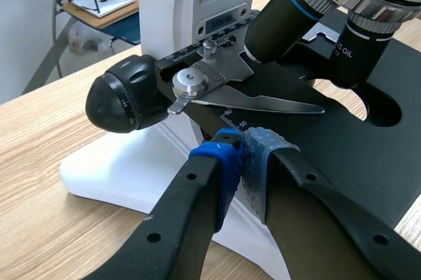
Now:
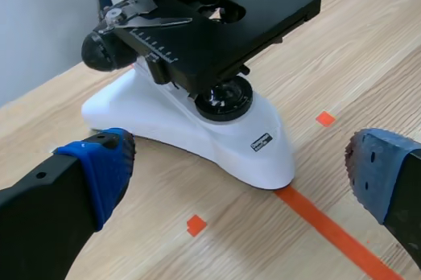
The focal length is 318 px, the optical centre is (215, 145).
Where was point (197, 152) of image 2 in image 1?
[236, 250]
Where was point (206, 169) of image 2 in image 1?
[241, 269]
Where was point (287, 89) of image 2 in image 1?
hidden
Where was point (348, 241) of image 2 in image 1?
out of view
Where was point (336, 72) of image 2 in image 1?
hidden
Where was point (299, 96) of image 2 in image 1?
hidden
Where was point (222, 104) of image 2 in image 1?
hidden
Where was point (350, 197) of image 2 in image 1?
out of view
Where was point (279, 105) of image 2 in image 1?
hidden
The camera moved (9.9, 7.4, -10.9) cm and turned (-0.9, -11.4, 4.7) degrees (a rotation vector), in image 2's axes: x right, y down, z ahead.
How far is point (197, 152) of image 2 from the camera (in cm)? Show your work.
Match in image 1: (236, 250)
Lens distortion: small
Without the rotation = (236, 250) rotated by (0.9, 11.4, -4.7) degrees = (310, 243)
Shift in x = 310 - 197 = 113 px
Pixels from centre = 310 - 215 = 95 px
Depth = (focal length * move right - pixels from centre * move ahead) / shift = (318 * 9.9 - 95 * (-10.9)) / 113 = (3148.2 - (-1035.5)) / 113 = 4183.7 / 113 = 37.0 cm
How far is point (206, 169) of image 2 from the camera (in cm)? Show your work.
Match in image 1: (241, 269)
Lens distortion: small
Without the rotation = (241, 269) rotated by (0.9, 11.4, -4.7) degrees = (317, 263)
Shift in x = 317 - 206 = 111 px
Pixels from centre = 317 - 215 = 102 px
Depth = (focal length * move right - pixels from centre * move ahead) / shift = (318 * 9.9 - 102 * (-10.9)) / 111 = (3148.2 - (-1111.8)) / 111 = 4260 / 111 = 38.4 cm
